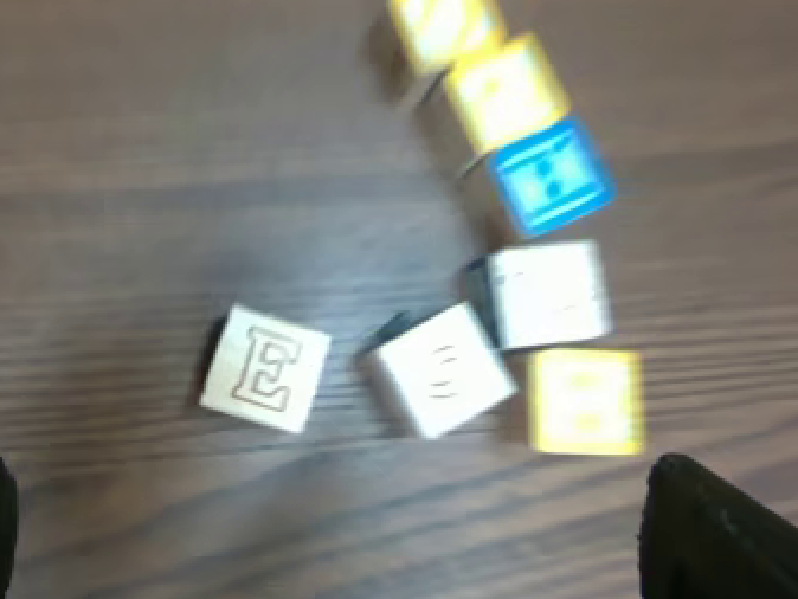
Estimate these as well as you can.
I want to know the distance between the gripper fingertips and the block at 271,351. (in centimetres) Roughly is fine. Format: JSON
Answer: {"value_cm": 13}
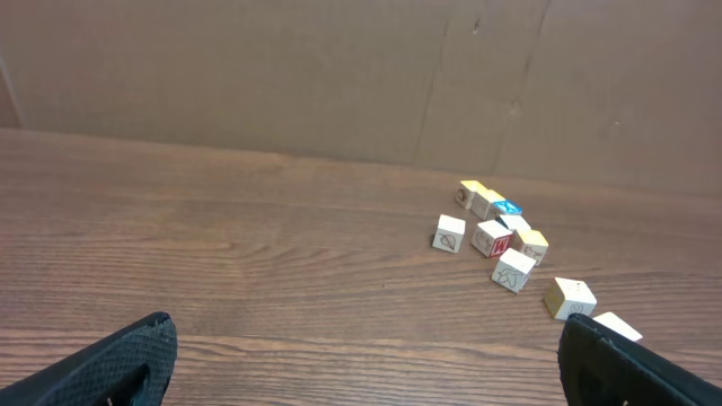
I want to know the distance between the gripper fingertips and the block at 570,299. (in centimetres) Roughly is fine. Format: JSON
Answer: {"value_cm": 32}
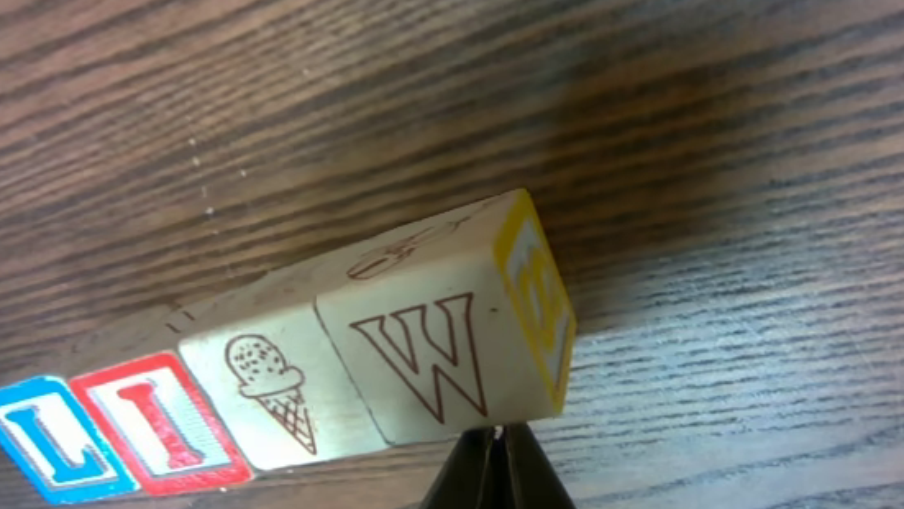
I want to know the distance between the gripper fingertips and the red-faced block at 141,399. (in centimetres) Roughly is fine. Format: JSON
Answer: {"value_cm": 7}
